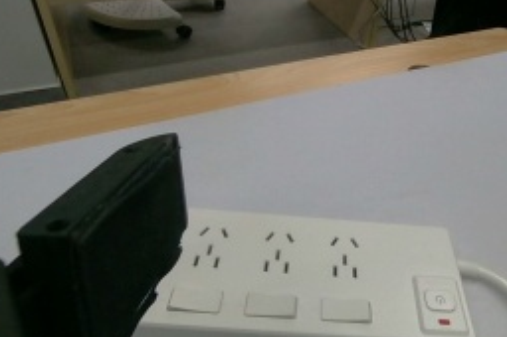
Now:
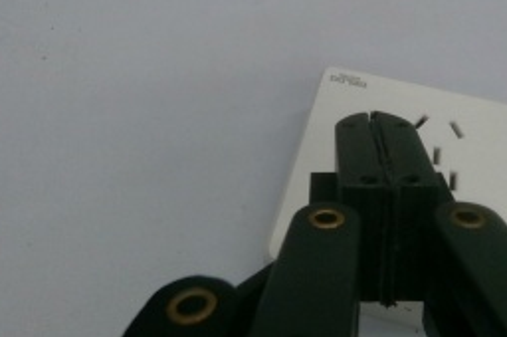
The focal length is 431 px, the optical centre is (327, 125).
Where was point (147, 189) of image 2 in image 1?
hidden
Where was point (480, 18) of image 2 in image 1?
[272, 154]
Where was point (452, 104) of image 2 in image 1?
[227, 218]
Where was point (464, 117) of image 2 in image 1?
[231, 225]
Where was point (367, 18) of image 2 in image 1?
[195, 165]
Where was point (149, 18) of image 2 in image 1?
[43, 185]
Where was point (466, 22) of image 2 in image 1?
[262, 158]
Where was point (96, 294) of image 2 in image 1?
out of view
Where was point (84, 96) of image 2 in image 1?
out of view
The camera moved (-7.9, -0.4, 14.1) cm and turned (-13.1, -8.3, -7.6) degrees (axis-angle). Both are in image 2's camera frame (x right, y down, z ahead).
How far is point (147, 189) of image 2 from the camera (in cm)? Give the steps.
In image 1: hidden, so can't triangulate
Depth ~ 16.2 cm
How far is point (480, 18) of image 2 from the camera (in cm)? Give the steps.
In image 1: (272, 154)
Lens distortion: small
Corrected for the turn = (272, 154) rotated by (13.1, 8.3, 7.6) degrees = (338, 52)
Parallax in x = 338 - 480 = -142 px
Pixels from centre = 338 - 327 = 11 px
Depth = (focal length * move right - pixels from centre * move ahead) / parallax = (431 * (-7.9) - 11 * 14.1) / (-142) = (-3404.9 - 155.1) / (-142) = -3560 / (-142) = 25.1 cm
